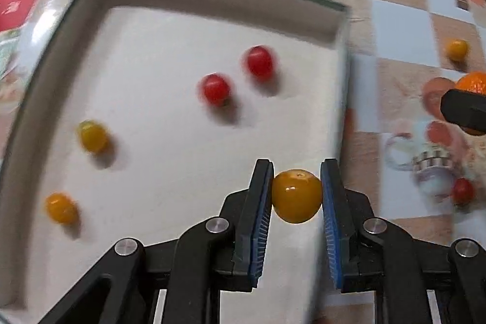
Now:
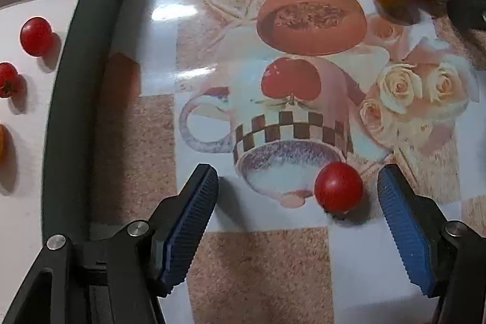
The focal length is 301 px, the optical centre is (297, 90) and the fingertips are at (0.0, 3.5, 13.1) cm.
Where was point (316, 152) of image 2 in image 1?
[449, 174]
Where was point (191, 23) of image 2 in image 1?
[385, 89]
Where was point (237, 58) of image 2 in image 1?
[412, 117]
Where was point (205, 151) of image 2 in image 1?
[398, 169]
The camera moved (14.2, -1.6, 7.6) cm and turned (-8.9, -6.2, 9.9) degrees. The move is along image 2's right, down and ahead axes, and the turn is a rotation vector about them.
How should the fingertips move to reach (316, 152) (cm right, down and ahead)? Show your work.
In image 1: (449, 174)
Lens distortion: too large to triangulate
Depth ≈ 12.8 cm
Right of the camera = (x − centre x) × depth ÷ focal length = (316 − 297) × 12.8 ÷ 301 = 0.8 cm
Down from the camera = (y − centre y) × depth ÷ focal length = (152 − 90) × 12.8 ÷ 301 = 2.6 cm
Offset = (right, down, depth) − fingertips = (0.8, 2.6, 12.8) − (0.0, 3.5, 13.1) = (0.8, -0.9, -0.3) cm
Between the fingers? yes
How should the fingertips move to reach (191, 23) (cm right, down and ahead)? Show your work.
In image 1: (385, 89)
Lens distortion: small
With the camera's turn undone = (385, 89) rotated by (8.9, 6.2, -9.9) degrees = (418, 22)
Disparity in x = 418 − 191 = 227 px
Pixels from centre = 418 − 297 = 121 px
Depth = (focal length × move right − pixels from centre × move ahead) ÷ disparity = (301 × 14.2 − 121 × 7.6) ÷ 227 = (4274.2 − 919.6) ÷ 227 = 3354.6 ÷ 227 = 14.8 cm
Right of the camera ≈ -5.6 cm
Down from the camera ≈ -3.5 cm
Offset = (right, down, depth) − fingertips = (-5.6, -3.5, 14.8) − (0.0, 3.5, 13.1) = (-5.6, -7.0, 1.7) cm
Between the fingers? no
